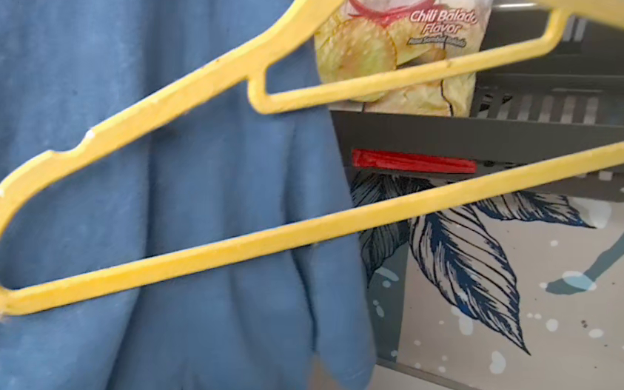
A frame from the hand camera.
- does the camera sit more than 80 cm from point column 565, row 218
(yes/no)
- No
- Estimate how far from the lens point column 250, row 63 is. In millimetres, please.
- 187 mm
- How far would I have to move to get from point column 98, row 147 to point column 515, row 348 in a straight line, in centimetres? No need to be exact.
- 63 cm
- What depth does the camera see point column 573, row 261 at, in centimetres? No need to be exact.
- 62 cm
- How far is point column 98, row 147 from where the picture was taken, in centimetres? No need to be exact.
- 16 cm
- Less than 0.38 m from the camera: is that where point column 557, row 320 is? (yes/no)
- No
